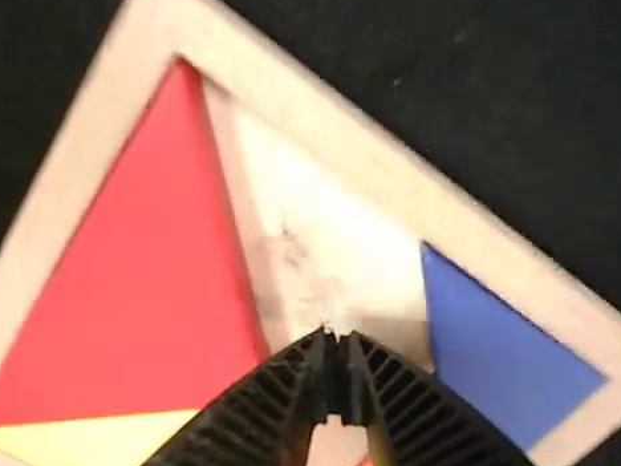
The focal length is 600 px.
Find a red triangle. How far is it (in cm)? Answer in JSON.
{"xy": [139, 325], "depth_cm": 12.1}
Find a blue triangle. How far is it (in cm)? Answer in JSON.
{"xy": [496, 359], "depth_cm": 12.4}
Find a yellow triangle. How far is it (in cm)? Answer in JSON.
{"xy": [89, 454], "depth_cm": 13.8}
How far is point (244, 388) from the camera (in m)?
0.11
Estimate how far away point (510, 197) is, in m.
0.12
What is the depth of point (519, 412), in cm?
13.0
